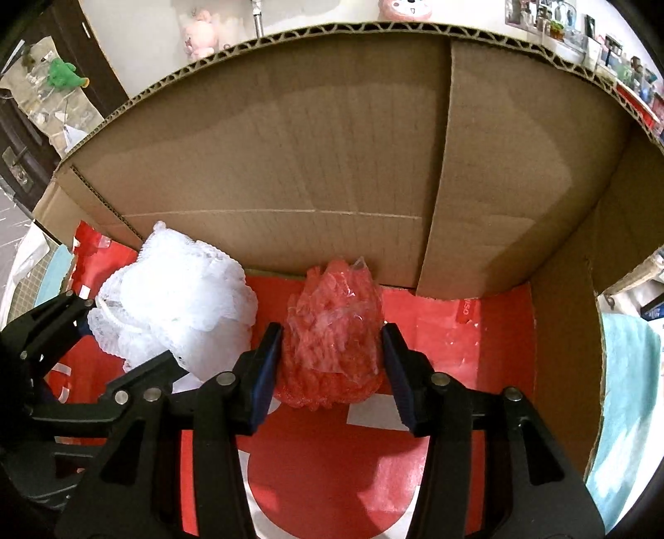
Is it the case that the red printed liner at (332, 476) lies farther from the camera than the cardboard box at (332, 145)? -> Yes.
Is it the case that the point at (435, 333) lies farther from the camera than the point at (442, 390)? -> Yes.
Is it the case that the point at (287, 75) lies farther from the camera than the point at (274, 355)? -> No.
